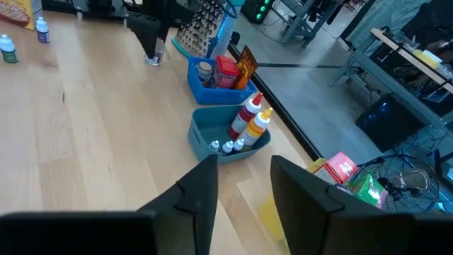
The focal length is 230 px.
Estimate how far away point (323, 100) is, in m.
2.808
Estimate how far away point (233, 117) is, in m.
0.507
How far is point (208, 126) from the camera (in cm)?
48.5
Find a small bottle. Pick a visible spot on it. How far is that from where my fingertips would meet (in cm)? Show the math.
Where the fingertips would meet: pixel (248, 165), depth: about 10.9 cm
Small bottle: pixel (41, 24), depth: about 43.7 cm
Forward = object depth - fingertip depth = 43.7 - 10.9 = 32.8 cm
Right of the fingertips: about -36.4 cm
Down from the fingertips: about -21.3 cm
Total distance = sqrt(forward^2 + right^2 + down^2) = sqrt(32.8^2 + (-36.4)^2 + (-21.3)^2) = 53.4 cm
